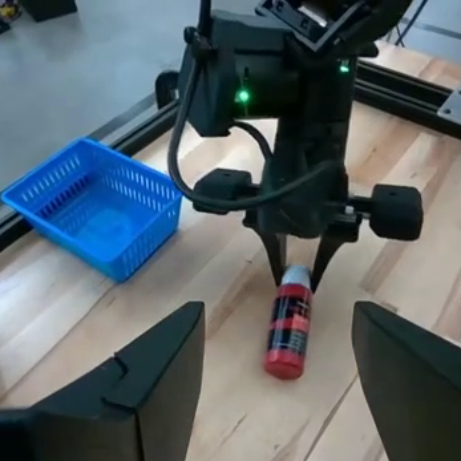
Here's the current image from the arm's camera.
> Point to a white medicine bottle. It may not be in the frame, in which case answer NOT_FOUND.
NOT_FOUND
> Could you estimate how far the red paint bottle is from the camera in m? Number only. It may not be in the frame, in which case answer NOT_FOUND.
0.350
